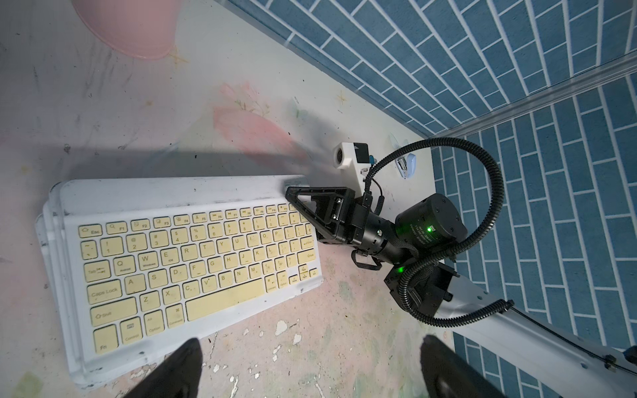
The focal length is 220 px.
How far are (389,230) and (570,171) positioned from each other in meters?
0.67

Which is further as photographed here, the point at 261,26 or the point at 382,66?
the point at 382,66

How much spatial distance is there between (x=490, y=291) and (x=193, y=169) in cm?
86.1

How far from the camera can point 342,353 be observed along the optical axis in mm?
395

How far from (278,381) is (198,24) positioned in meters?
0.48

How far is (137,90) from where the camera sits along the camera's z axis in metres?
0.25

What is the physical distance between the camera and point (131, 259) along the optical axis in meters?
0.19

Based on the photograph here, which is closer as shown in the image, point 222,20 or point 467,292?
point 467,292

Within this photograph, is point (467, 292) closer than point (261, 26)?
Yes

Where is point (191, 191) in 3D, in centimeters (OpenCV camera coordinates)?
(-12.3, -1.9, 22.8)

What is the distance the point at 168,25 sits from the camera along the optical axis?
242 millimetres

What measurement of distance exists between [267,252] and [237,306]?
0.06m

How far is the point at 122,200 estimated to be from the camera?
193 millimetres

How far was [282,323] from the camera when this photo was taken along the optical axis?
329mm

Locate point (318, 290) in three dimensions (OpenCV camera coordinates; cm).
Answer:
(1.0, 12.5, 37.9)

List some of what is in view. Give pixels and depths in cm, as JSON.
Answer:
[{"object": "small light-blue stapler", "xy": [407, 165], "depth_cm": 59.7}]

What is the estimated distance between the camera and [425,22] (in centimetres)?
40.8

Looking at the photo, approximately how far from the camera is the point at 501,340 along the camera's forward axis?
258 mm
